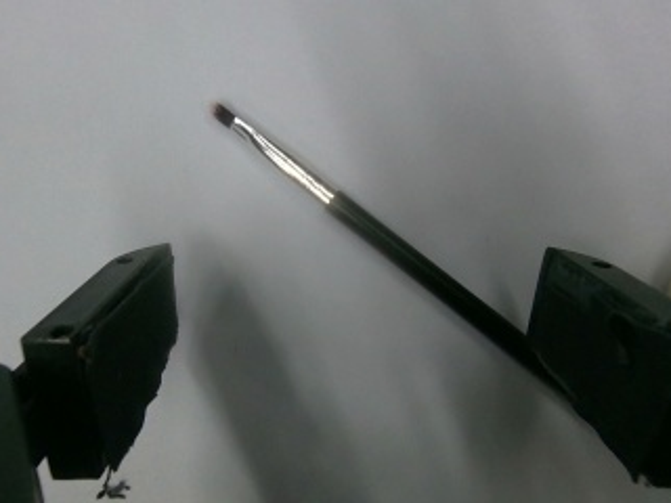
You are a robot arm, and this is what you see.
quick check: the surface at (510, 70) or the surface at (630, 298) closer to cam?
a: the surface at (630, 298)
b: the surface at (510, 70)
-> a
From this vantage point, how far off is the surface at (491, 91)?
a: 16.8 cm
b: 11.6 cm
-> b
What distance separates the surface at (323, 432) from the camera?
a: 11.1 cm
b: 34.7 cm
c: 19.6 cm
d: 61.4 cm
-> a
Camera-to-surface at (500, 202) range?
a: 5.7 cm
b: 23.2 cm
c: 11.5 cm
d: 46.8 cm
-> c
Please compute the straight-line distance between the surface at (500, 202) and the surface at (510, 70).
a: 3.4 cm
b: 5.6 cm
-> a
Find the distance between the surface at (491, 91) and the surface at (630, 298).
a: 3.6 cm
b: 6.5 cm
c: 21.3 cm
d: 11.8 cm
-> b
